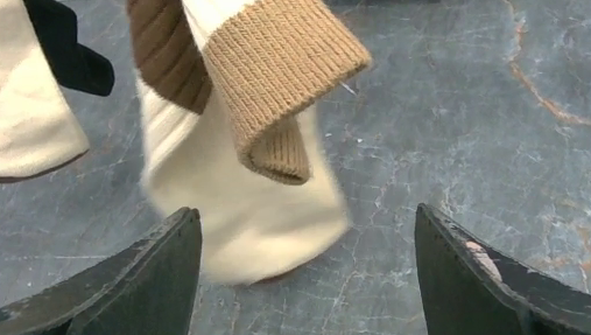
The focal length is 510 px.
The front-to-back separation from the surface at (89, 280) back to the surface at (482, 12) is 316 mm.
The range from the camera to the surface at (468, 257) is 101 mm.
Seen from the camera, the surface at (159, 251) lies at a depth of 109 mm.
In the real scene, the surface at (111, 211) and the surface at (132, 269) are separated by 285 mm, point to point.
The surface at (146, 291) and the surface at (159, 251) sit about 11 mm from each other.
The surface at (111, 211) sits 365 mm from the camera.
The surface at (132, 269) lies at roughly 98 mm from the camera.
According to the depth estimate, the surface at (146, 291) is 99 mm from the camera.
